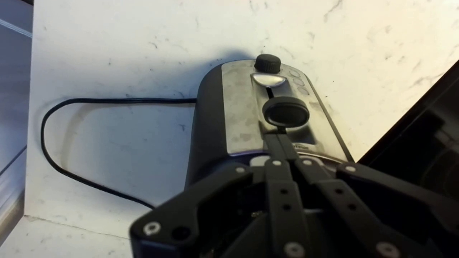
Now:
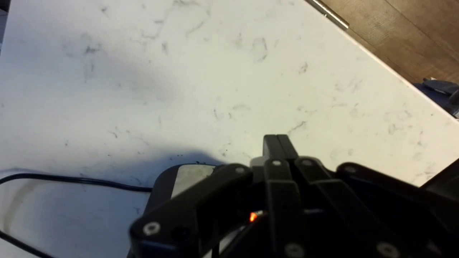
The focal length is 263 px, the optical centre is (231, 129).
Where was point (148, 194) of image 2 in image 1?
[193, 107]
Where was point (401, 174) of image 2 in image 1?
[439, 48]
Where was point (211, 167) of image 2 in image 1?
[253, 61]
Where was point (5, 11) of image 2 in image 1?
out of view
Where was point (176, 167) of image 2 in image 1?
[218, 66]
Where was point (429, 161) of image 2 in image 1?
out of view
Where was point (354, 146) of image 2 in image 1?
[391, 22]
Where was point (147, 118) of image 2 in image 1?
[184, 21]
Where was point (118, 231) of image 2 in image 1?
[167, 153]
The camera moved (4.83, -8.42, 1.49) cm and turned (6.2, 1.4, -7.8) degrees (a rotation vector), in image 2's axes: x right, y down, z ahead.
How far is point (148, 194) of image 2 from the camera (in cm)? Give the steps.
Match in image 1: (193, 107)
Lens distortion: small
Without the rotation = (193, 107) rotated by (-6.2, -1.4, 7.8) degrees = (188, 130)
Shift in y = 130 - 194 = -64 px
Pixels from centre = 130 - 129 = 1 px
Depth = (focal length × move down - pixels from centre × move ahead) / shift = (263 × (-8.42) - 1 × 1.49) / (-64) = (-2214.46 - 1.49) / (-64) = -2215.95 / (-64) = 34.6 cm
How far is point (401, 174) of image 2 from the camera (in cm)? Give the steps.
Match in image 1: (439, 48)
Lens distortion: small
Without the rotation = (439, 48) rotated by (-6.2, -1.4, 7.8) degrees = (431, 106)
Shift in y = 106 - 174 = -68 px
Pixels from centre = 106 - 129 = -23 px
Depth = (focal length × move down - pixels from centre × move ahead) / shift = (263 × (-8.42) - (-23) × 1.49) / (-68) = (-2214.46 - (-34.27)) / (-68) = -2180.19 / (-68) = 32.1 cm
